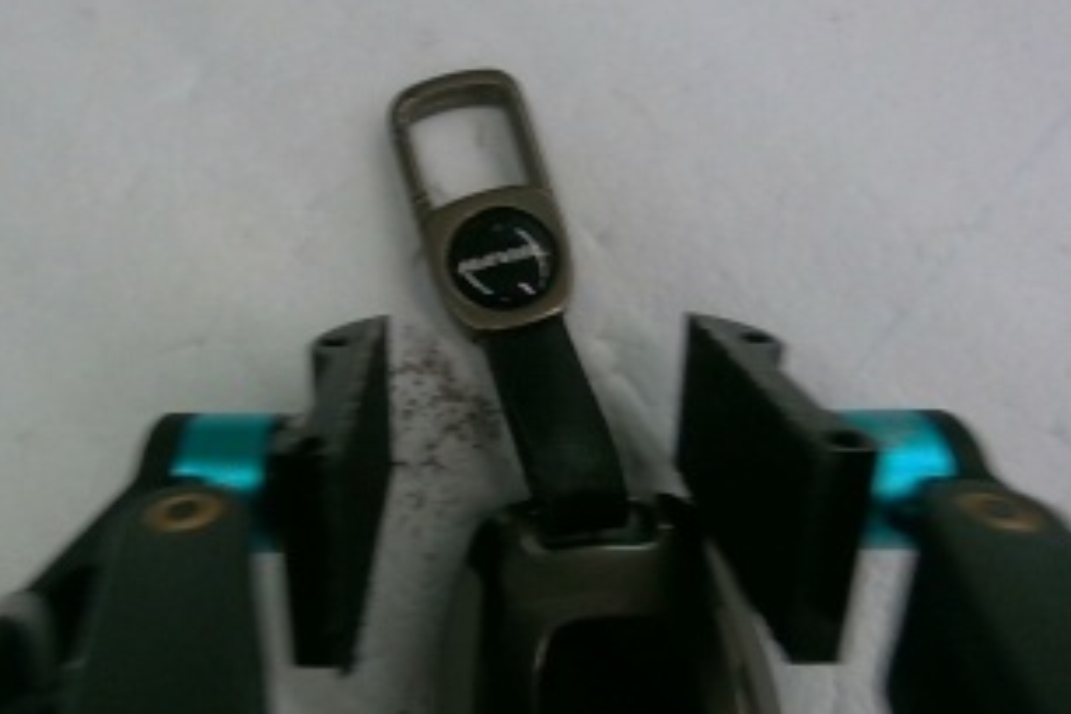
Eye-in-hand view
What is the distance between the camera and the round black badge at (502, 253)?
About 10.6 centimetres
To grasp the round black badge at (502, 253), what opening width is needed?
About 1.5 centimetres
